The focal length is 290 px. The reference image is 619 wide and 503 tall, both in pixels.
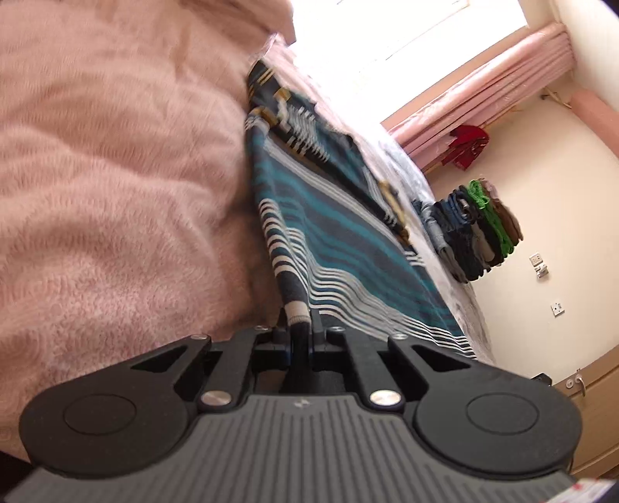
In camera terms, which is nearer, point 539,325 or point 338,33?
point 539,325

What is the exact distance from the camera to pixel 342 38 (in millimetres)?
2009

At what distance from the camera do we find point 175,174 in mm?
188

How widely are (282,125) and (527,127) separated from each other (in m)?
2.520

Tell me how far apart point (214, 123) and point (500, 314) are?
1992 mm

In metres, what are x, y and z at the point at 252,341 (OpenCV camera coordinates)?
(-0.017, 0.032, 0.094)

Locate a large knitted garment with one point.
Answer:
(329, 232)

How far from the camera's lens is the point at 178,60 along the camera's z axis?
311 mm

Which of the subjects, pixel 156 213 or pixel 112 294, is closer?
pixel 112 294

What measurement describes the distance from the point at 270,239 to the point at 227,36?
22.55 inches

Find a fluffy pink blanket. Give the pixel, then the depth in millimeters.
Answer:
[116,174], 142 millimeters

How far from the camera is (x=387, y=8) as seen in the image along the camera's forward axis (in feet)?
5.740

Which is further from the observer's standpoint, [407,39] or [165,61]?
[407,39]

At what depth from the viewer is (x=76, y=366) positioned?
81 millimetres

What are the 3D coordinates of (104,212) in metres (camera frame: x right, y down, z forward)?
(-0.100, -0.017, 0.122)

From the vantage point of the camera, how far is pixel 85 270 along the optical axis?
101 mm

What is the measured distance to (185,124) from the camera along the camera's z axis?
218 mm

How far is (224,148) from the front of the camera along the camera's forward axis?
0.797ft
